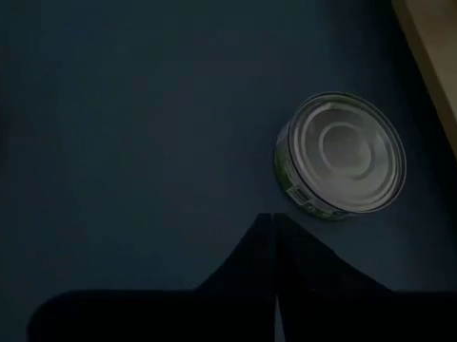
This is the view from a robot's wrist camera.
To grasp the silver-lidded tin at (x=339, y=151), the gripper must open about 8.1 centimetres.
